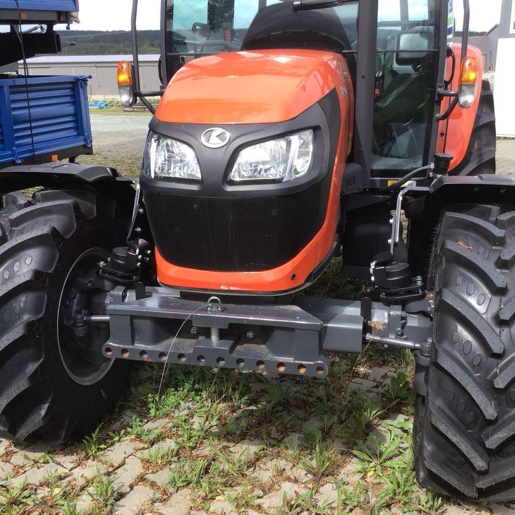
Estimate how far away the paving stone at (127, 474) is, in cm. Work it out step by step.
Opposite edges: (138, 458), (115, 489)
Real size ≈ 17.4 cm
Apparent size = √((138 - 115)² + (489 - 458)²) = 39 px
Focal length ≈ 610 px
Distance from the camera = focal length × real size / apparent size = 610 × 17.4 / 39 = 272.2 cm
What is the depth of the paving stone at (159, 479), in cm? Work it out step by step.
Opposite edges: (145, 477), (169, 477)
Real size ≈ 10.6 cm
Apparent size = 169 - 145 = 24 px
Distance from the camera = focal length × real size / apparent size = 610 × 10.6 / 24 = 269.4 cm
